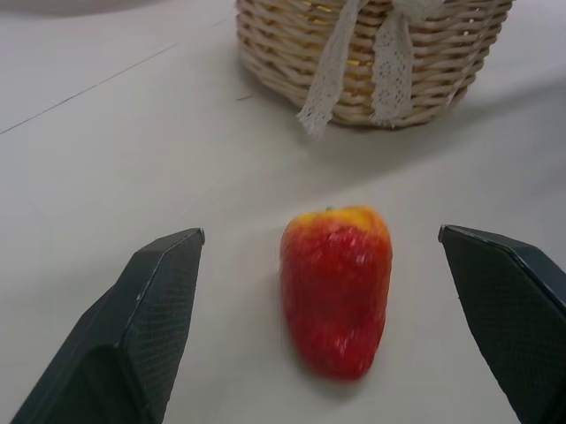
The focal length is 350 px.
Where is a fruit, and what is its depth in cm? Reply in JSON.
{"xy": [336, 287], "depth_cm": 12.7}
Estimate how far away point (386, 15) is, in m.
0.194
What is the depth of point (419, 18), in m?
0.182
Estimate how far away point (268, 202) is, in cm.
19.4
